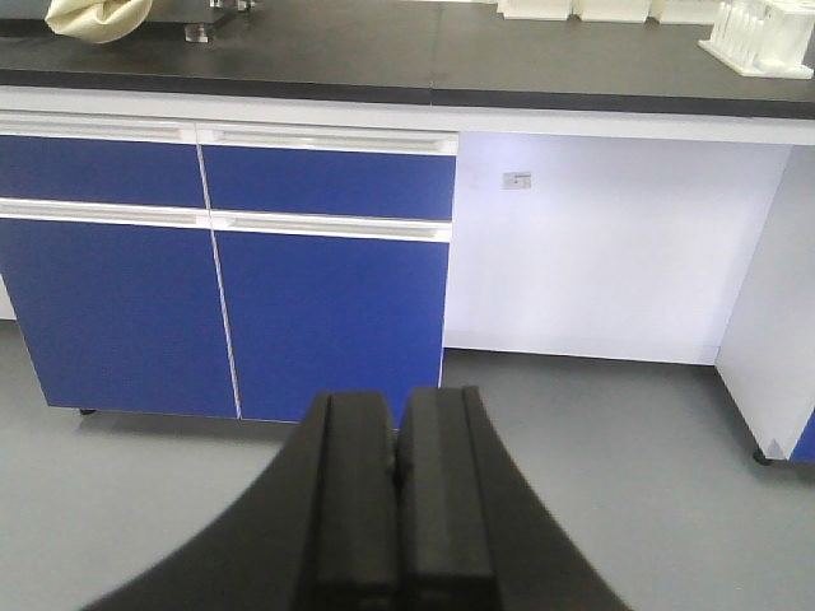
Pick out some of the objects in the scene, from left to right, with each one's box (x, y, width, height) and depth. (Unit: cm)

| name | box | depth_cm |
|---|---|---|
| blue cabinet | [0, 219, 236, 199] | 114.0 |
| blue cabinet | [0, 135, 205, 72] | 99.4 |
| blue cabinet | [204, 146, 251, 74] | 96.5 |
| blue cabinet | [218, 232, 230, 189] | 109.7 |
| white container | [699, 0, 116, 79] | 92.2 |

